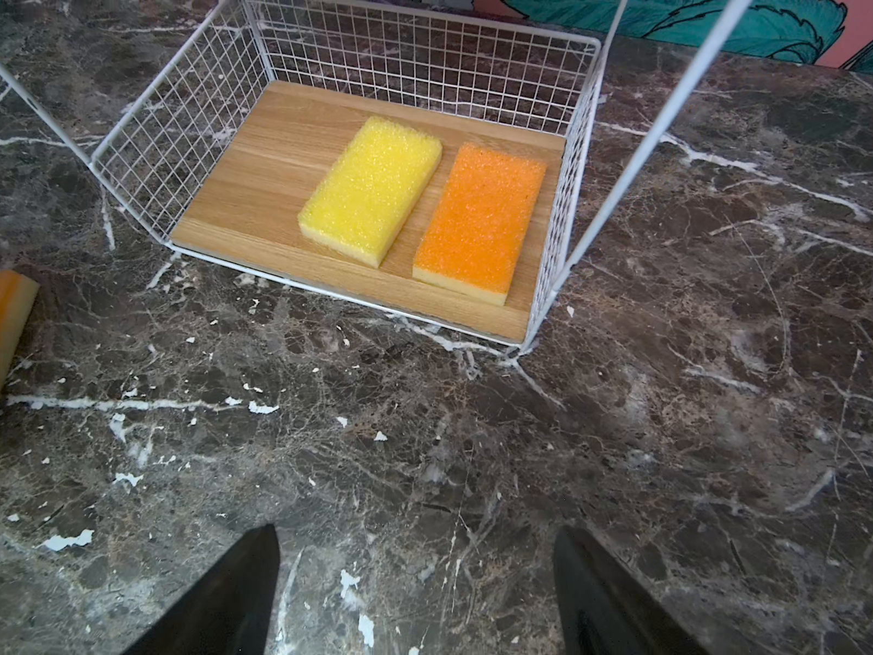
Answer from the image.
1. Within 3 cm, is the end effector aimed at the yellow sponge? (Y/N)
N
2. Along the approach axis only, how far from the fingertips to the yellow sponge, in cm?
24.1 cm
